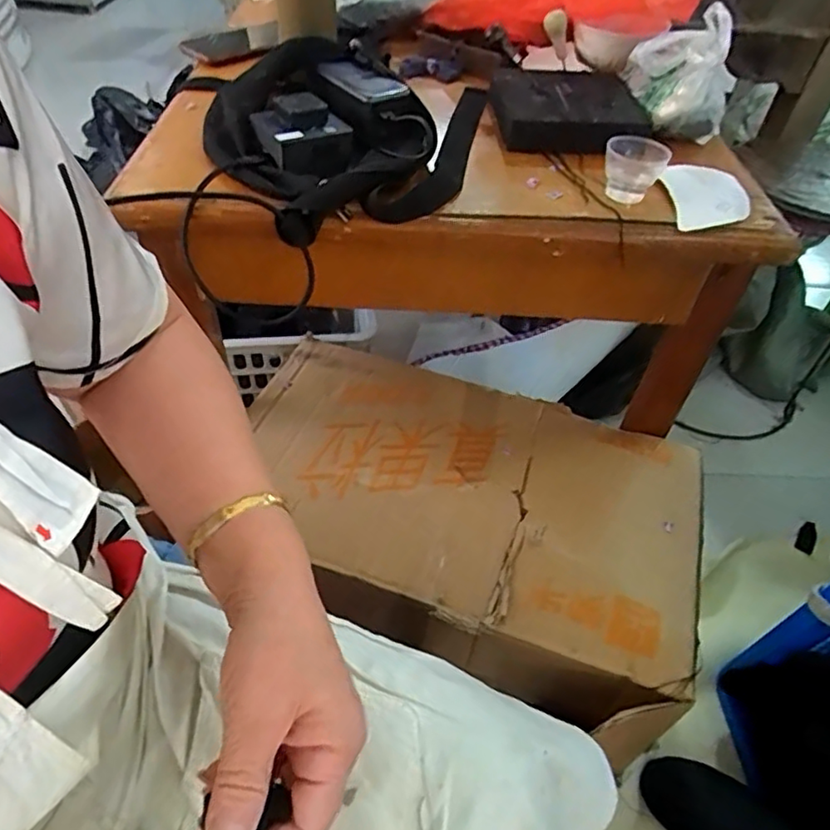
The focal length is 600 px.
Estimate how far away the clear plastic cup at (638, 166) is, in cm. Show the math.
Endpoints: (633, 135), (633, 205)
Real size ≈ 6.3 cm
Size in the image = 205 − 135 = 70 px
Depth = focal length × real size ÷ size in the image = 600 × 6.3 ÷ 70 = 54.0 cm
